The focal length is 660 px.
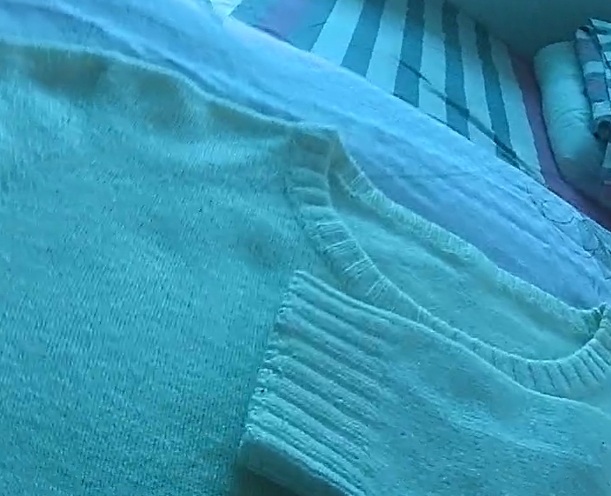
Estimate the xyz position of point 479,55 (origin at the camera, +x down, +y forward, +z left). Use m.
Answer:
(-0.488, 1.548, -0.410)

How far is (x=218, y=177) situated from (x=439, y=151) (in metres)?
0.147

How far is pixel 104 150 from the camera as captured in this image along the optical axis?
0.717 feet

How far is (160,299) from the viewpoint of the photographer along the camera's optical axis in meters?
0.185

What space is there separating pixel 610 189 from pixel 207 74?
1.072 meters

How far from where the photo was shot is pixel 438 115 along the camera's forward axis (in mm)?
1138

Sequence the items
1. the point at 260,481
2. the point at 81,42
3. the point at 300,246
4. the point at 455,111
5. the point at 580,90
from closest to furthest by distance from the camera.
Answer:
the point at 260,481 → the point at 300,246 → the point at 81,42 → the point at 455,111 → the point at 580,90

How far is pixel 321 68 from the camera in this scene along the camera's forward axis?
1.142 ft

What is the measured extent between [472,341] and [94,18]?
219 mm

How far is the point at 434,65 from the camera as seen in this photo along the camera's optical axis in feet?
4.320

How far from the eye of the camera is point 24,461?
0.134 meters

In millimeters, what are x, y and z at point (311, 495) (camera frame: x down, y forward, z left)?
(61, 157, -1)

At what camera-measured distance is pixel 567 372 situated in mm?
249

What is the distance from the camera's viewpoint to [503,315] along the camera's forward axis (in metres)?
0.259

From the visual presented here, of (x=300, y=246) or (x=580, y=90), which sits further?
(x=580, y=90)

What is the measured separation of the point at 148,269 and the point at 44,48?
11.3 centimetres

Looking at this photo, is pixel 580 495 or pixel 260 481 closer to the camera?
pixel 260 481

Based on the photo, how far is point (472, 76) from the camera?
1.393m

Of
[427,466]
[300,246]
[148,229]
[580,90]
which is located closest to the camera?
[427,466]

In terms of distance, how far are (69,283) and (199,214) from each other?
0.056m

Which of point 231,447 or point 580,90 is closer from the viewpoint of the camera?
point 231,447

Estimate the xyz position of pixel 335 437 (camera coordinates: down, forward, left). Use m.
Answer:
(0.050, 0.171, -0.007)

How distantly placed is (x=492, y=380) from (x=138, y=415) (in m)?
0.119
